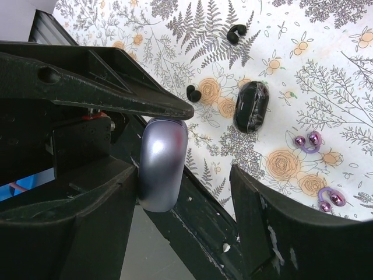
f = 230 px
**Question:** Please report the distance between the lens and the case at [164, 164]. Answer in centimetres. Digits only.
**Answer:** 12.9

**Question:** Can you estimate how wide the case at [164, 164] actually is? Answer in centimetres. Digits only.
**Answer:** 2.6

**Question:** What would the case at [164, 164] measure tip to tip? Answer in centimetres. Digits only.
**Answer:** 5.9

